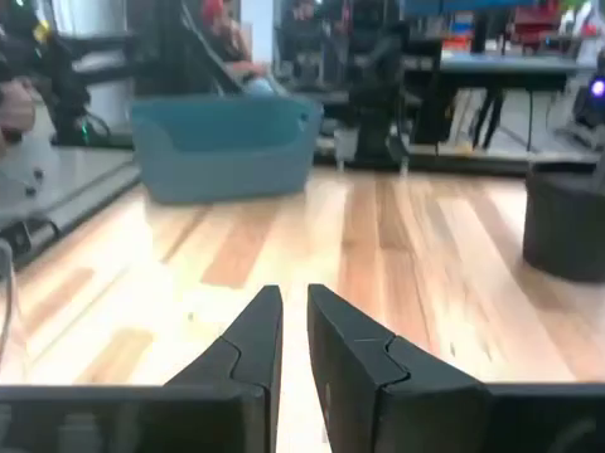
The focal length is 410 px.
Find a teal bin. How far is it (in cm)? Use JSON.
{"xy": [251, 134], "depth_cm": 70.9}
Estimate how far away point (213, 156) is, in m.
0.541
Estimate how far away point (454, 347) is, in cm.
32.4
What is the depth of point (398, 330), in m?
0.343
